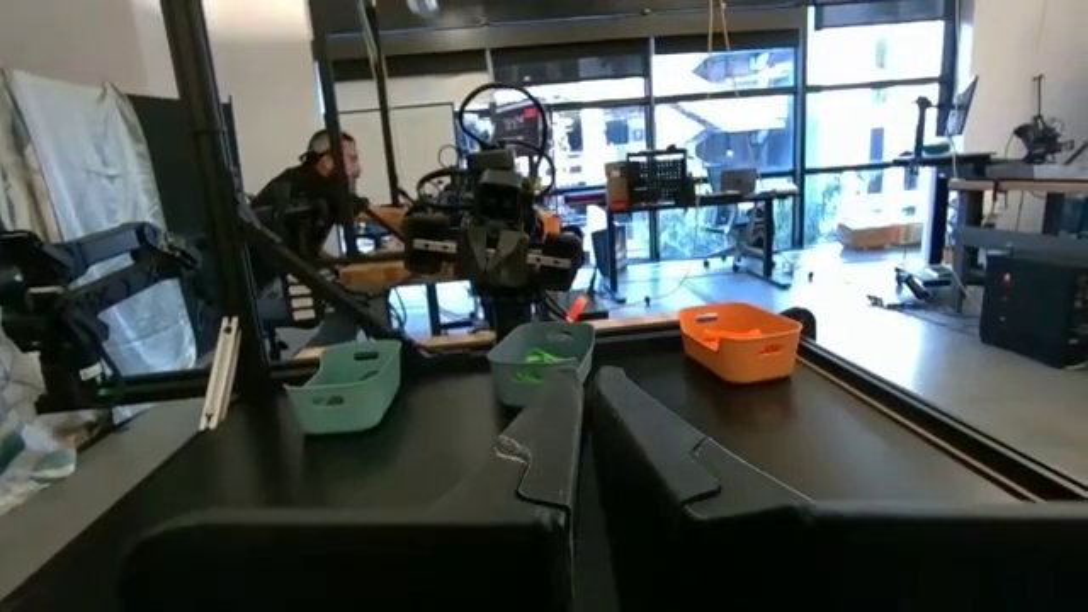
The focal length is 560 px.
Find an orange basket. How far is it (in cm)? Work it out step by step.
Pixel: (735, 351)
Edge pixels: (684, 343), (798, 343)
Size in pixels = 798 - 684 = 114 px
Actual size ≈ 13.6 cm
Distance = focal length * actual size / size in pixels = 560 * 13.6 / 114 = 66.8 cm
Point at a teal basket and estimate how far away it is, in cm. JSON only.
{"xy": [541, 347], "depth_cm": 73.2}
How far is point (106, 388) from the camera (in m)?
0.75
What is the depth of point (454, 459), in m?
0.52
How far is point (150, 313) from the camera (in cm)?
290.5
